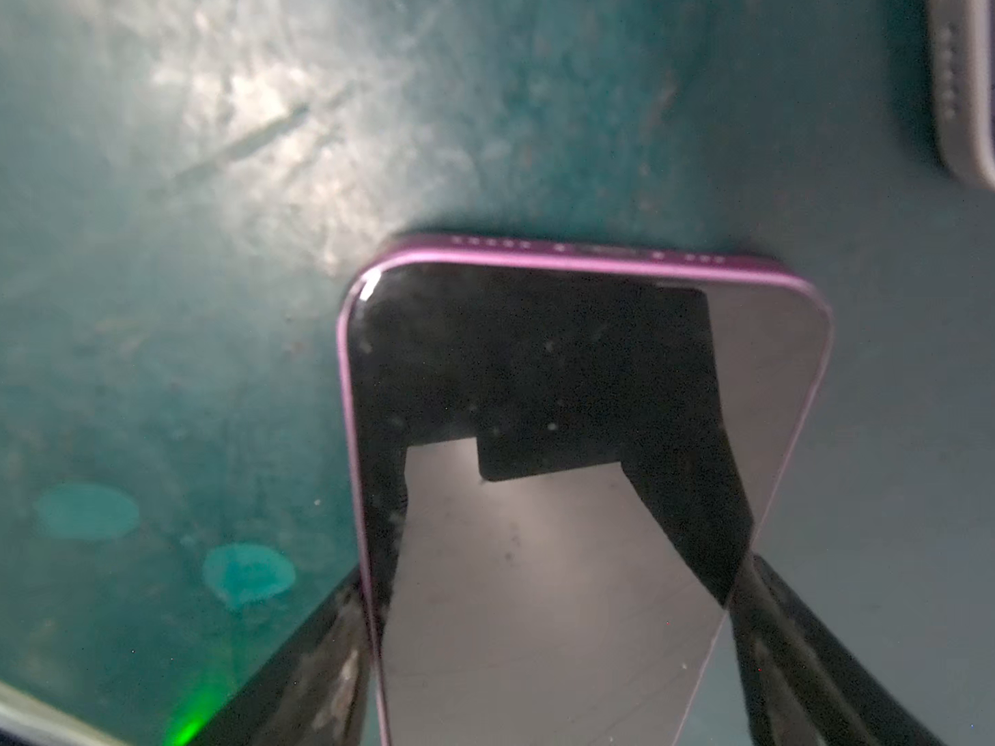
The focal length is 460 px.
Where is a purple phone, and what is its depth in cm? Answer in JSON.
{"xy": [580, 392], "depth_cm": 7.2}
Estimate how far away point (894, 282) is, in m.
0.07
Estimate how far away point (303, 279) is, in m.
0.06
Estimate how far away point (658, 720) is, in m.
0.12
